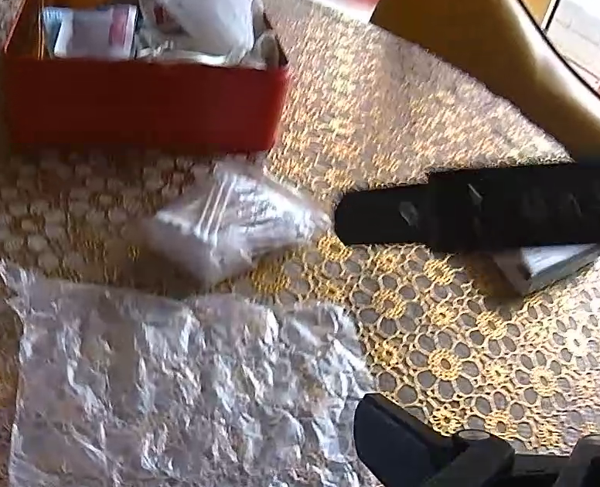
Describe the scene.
A table is covered with a gold, lacy, flower-patterned cloth. On it are an open red box filled with assorted items, a small clear plastic packet and a crumpled sheet of clear plastic. Black gripper parts reach in from the right, and a yellowish-brown chair is partly visible at the top right.
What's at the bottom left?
A crumpled sheet of clear plastic.
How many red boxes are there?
Just one.
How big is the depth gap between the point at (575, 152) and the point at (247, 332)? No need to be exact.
19 inches.
